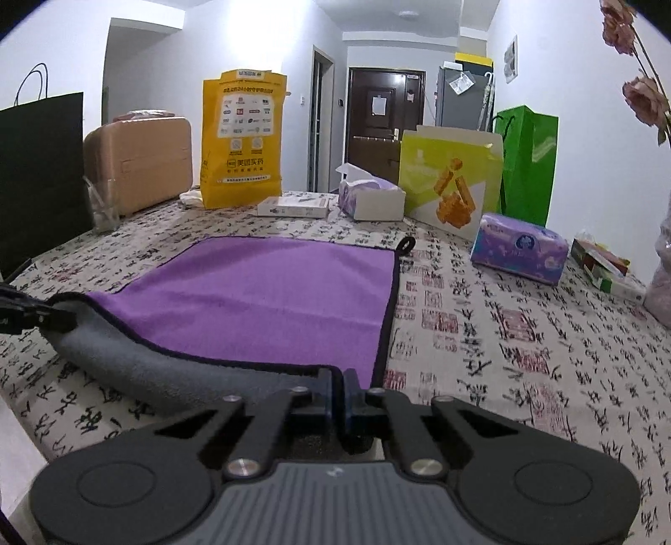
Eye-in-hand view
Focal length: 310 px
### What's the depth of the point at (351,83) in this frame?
13.1 ft

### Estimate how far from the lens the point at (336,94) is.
12.6 ft

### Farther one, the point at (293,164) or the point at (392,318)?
the point at (293,164)

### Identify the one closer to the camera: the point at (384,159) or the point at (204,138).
the point at (204,138)

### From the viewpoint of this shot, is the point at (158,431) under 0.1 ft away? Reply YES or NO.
NO

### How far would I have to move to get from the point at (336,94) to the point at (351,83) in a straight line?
1.5 ft

